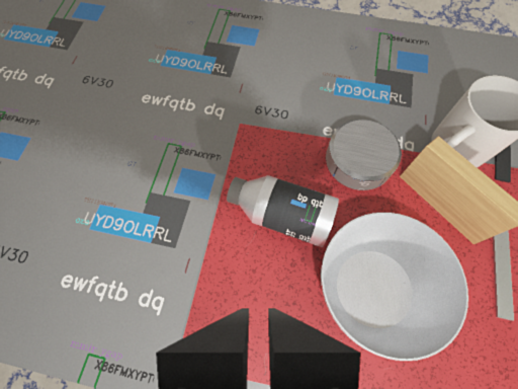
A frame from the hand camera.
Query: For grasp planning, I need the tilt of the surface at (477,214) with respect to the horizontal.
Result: 90°
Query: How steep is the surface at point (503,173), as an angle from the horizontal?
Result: 1°
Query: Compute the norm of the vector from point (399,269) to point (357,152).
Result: 14 cm
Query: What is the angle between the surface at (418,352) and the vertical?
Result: 12°
